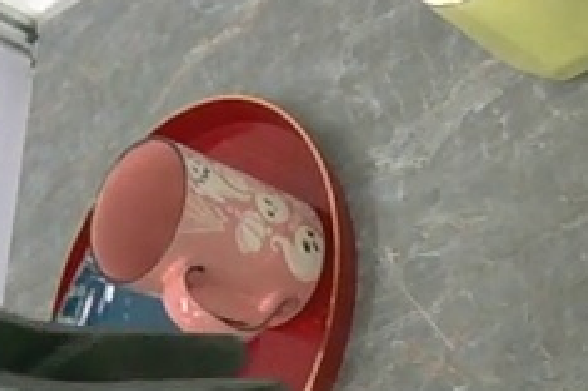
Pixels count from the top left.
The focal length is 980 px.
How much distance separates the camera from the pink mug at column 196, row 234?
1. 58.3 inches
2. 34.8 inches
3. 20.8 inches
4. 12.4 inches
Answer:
3.
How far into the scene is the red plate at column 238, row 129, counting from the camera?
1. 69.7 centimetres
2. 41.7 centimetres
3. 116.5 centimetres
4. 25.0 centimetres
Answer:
1.
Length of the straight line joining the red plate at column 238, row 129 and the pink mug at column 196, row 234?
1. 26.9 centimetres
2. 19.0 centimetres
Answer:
2.
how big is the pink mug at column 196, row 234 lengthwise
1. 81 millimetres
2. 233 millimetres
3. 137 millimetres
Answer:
3.
